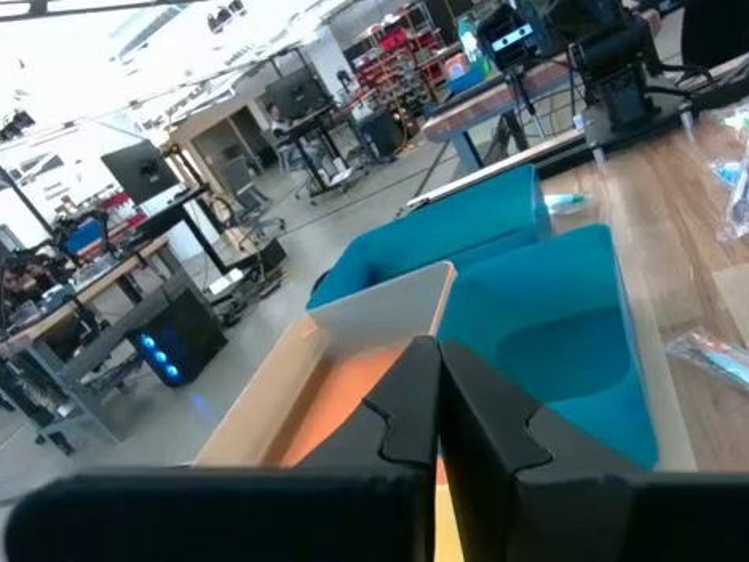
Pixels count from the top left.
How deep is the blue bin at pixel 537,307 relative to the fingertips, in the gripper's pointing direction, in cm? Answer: 29.3 cm in the pointing direction.
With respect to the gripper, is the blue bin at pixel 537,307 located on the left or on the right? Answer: From what I can see, right.
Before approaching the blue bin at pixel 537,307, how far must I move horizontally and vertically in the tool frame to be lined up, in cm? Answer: Shift 10.4 cm to the right and 11.0 cm down.
